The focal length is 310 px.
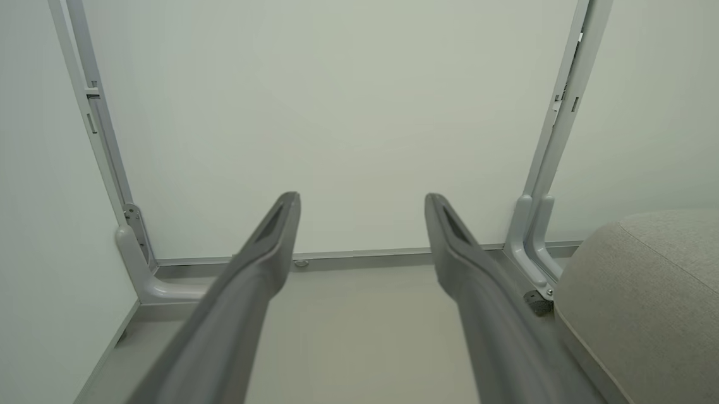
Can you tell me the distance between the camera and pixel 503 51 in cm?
61.1

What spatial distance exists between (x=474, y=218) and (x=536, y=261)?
20.2 centimetres

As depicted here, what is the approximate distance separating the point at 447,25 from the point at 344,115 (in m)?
0.259

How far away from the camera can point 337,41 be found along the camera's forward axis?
55.6 centimetres

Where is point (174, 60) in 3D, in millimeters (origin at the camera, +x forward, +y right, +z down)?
(525, -326, -250)

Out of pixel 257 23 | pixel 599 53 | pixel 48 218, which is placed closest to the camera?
pixel 48 218

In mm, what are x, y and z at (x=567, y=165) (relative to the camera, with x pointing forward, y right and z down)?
(765, 515, -91)

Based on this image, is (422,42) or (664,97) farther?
(664,97)

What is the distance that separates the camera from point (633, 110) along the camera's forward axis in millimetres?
712

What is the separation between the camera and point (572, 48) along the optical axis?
0.630m

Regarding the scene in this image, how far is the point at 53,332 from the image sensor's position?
403 millimetres

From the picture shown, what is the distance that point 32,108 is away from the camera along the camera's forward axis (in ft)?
1.171

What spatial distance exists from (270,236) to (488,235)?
2.758 ft

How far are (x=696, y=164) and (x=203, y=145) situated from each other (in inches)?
49.45

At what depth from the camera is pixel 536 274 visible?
759 mm

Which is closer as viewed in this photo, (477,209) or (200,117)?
(200,117)

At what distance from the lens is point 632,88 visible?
68.5cm

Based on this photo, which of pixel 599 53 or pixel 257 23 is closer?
pixel 257 23

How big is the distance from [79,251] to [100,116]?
249 millimetres

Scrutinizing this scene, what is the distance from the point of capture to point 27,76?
0.346 metres

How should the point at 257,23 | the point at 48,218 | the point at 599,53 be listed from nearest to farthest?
the point at 48,218, the point at 257,23, the point at 599,53

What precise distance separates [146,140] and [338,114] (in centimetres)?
37.7

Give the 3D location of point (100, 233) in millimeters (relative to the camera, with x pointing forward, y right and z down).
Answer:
(498, -428, 53)
